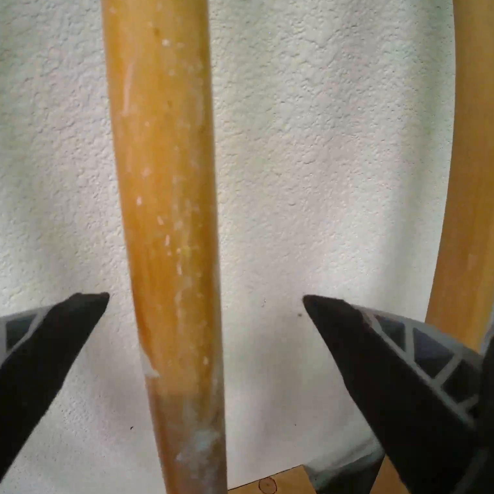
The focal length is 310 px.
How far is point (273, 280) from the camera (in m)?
0.234
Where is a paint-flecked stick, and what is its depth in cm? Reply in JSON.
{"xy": [161, 167], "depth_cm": 5.9}
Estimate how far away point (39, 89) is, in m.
0.137
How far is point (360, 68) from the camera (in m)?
0.177
